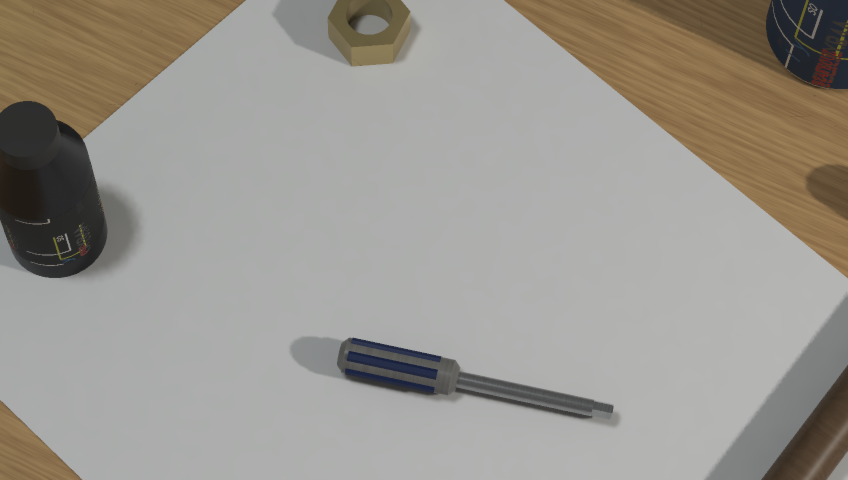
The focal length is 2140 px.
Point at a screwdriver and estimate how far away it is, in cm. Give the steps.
Pixel: (449, 377)
Opposite edges: (339, 353), (612, 412)
Size in pixels = √((612 - 339)² + (412 - 353)²) = 279 px
Physical size ≈ 13.7 cm
Distance = focal length × physical size / size in pixels = 2140 × 13.7 / 279 = 105.1 cm
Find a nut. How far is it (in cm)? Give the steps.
Pixel: (372, 44)
Opposite edges: (328, 33), (408, 33)
Size in pixels = 408 - 328 = 80 px
Physical size ≈ 4.3 cm
Distance = focal length × physical size / size in pixels = 2140 × 4.3 / 80 = 115.0 cm
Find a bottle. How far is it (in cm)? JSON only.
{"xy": [48, 193], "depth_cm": 101.8}
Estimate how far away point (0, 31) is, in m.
1.16
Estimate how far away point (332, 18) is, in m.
1.14
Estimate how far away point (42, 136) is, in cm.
100.0
